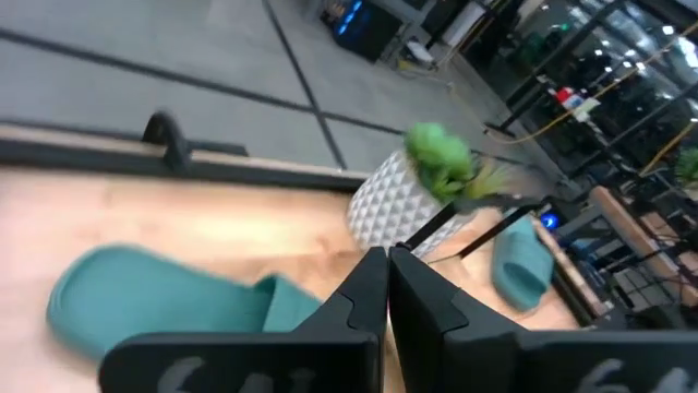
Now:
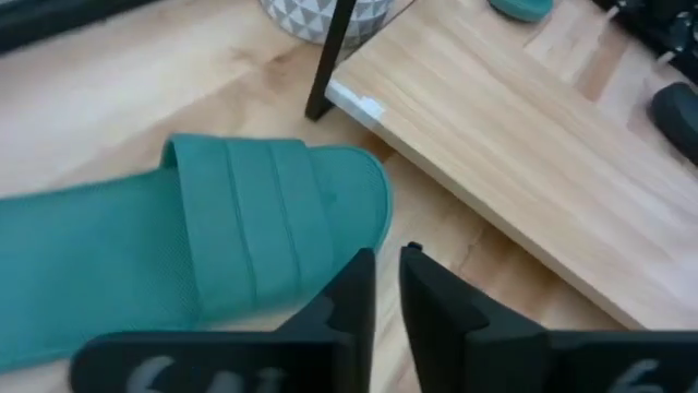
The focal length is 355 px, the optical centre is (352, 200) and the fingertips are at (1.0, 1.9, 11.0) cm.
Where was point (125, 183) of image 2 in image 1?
[222, 283]
